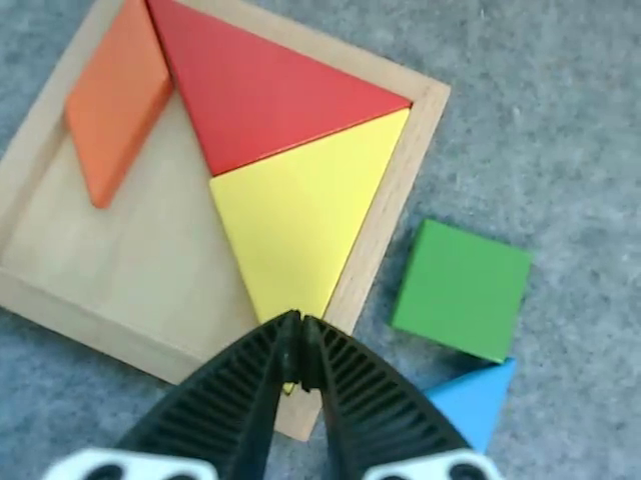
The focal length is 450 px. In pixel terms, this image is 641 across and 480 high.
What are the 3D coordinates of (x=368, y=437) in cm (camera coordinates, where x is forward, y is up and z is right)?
(8.0, -3.5, 0.6)

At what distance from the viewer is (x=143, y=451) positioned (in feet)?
0.245

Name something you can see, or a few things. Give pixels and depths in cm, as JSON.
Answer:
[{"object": "green square", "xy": [461, 290], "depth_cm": 13.8}, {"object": "blue triangle", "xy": [470, 401], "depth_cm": 13.4}, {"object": "orange parallelogram", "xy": [115, 100], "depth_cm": 14.4}, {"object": "square wooden tray", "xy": [121, 251], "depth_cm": 14.4}, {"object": "yellow triangle", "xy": [295, 214], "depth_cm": 14.0}, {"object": "red triangle", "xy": [251, 95], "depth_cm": 14.5}]

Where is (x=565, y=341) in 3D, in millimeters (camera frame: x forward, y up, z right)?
(147, -33, 76)

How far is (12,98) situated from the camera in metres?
0.153

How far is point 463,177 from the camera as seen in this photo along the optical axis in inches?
6.09

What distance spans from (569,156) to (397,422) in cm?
12.0

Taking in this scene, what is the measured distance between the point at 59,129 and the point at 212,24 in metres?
0.060

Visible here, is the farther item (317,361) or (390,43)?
(390,43)

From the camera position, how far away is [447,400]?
0.134 meters

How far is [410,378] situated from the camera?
14.3 cm

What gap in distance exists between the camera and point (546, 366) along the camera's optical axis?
145 mm

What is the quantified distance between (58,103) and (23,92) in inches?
0.80

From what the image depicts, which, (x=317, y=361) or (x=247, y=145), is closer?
(x=317, y=361)

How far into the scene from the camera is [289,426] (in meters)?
0.131

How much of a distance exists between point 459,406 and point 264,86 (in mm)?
116

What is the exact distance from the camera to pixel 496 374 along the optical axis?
136 mm
